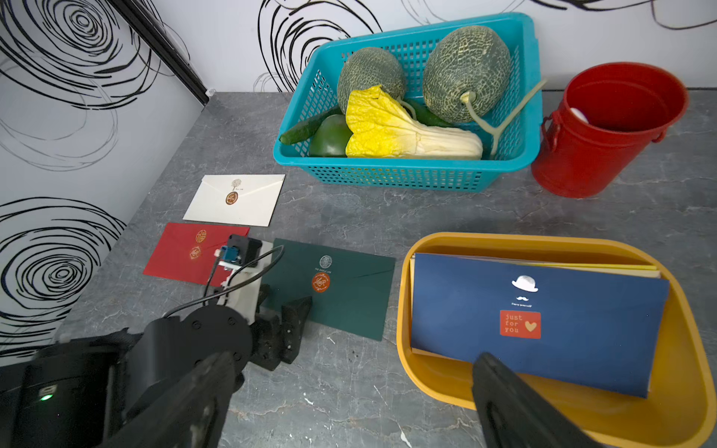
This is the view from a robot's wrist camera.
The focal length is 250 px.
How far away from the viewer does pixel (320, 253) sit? approximately 417 mm
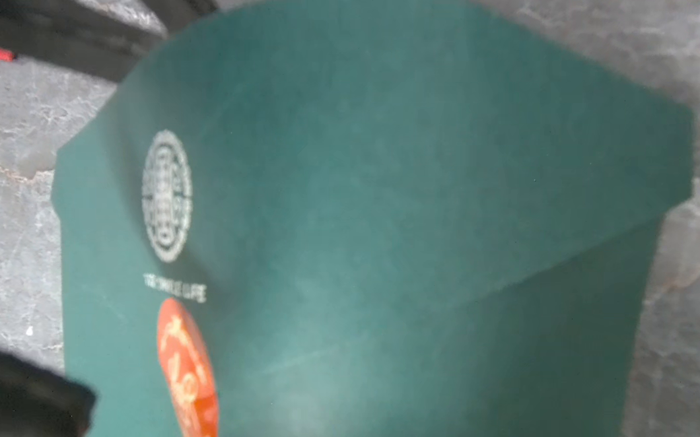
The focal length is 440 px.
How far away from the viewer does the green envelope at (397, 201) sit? approximately 71 mm
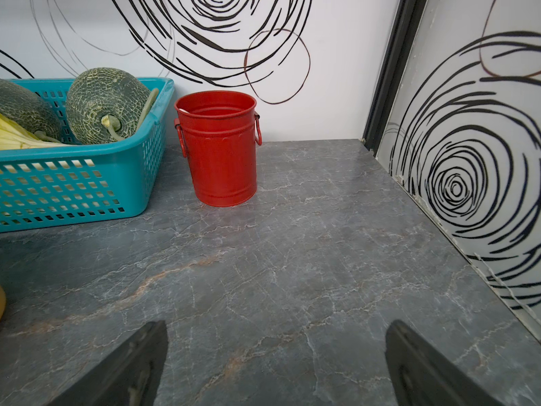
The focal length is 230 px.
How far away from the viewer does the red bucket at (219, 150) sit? approximately 266 mm
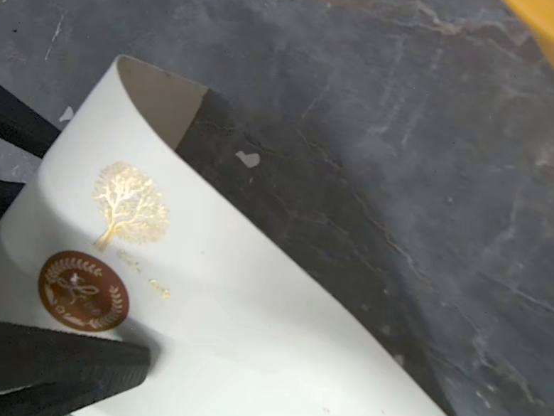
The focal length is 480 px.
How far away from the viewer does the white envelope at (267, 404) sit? approximately 156 mm
